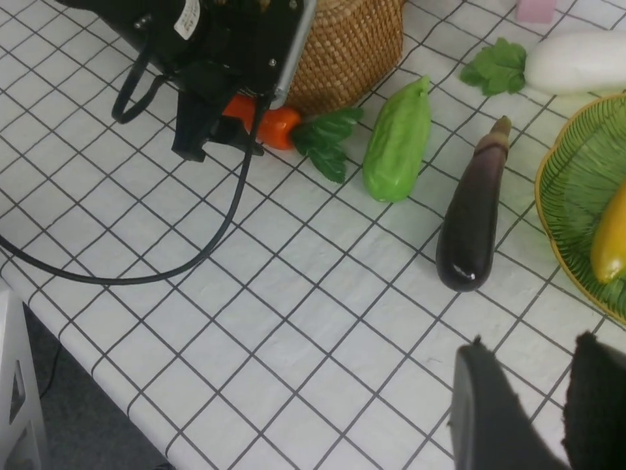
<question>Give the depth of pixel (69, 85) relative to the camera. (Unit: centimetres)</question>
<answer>66.7</answer>
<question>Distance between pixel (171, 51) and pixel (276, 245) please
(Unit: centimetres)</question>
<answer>19.2</answer>
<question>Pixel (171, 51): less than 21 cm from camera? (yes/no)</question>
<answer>no</answer>
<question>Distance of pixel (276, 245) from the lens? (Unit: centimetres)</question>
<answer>52.9</answer>
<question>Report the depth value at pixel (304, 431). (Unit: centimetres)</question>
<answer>44.3</answer>
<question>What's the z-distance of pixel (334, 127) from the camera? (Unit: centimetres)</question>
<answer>54.2</answer>
